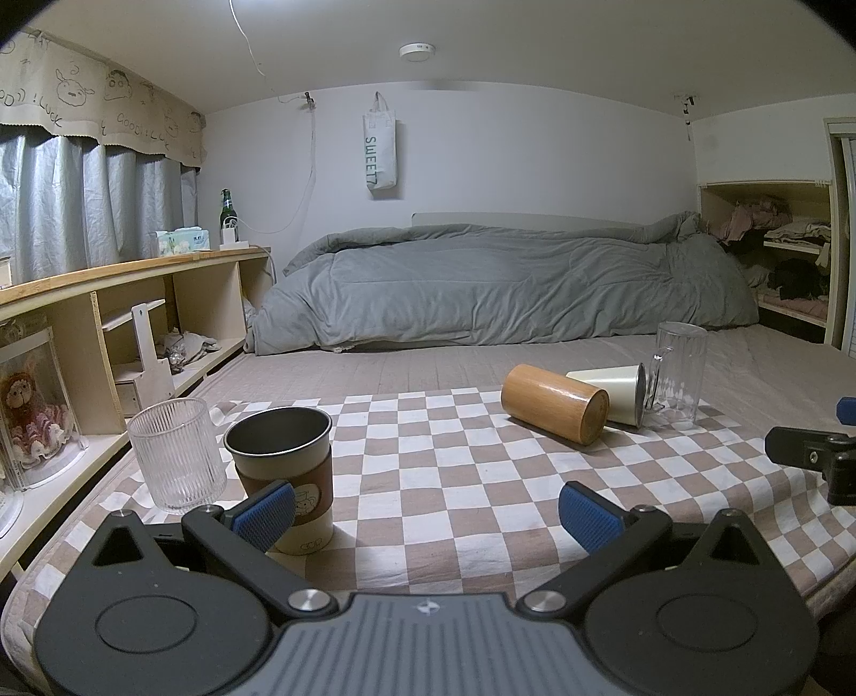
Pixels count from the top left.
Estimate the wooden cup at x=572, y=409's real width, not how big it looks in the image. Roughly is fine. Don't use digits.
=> seven centimetres
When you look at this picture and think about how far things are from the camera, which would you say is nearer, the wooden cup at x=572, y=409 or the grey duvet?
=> the wooden cup
